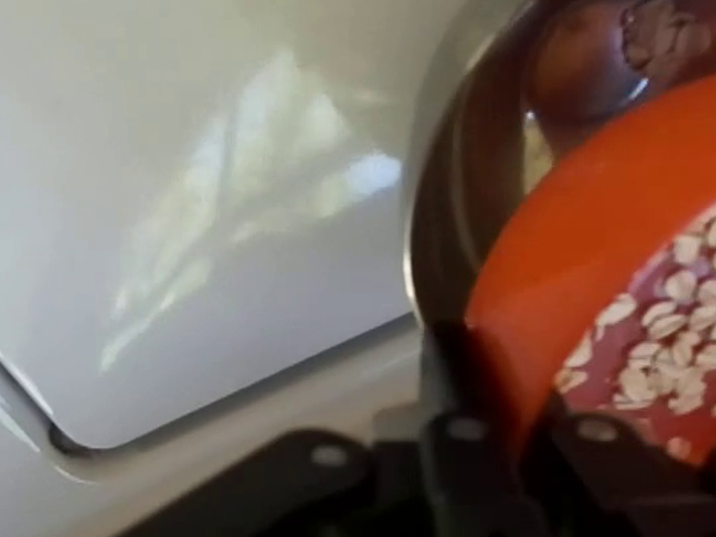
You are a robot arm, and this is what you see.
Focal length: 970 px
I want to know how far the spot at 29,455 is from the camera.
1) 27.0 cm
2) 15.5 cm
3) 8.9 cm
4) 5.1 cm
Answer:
1
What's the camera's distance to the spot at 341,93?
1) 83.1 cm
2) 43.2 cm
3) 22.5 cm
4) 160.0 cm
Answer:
3
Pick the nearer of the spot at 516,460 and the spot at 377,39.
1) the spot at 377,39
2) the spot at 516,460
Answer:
2
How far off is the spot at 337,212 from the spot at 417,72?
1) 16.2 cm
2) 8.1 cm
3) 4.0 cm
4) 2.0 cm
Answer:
3
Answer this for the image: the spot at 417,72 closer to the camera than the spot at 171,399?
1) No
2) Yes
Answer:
2
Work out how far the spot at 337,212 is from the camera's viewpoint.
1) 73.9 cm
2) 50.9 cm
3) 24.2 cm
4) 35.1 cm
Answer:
3
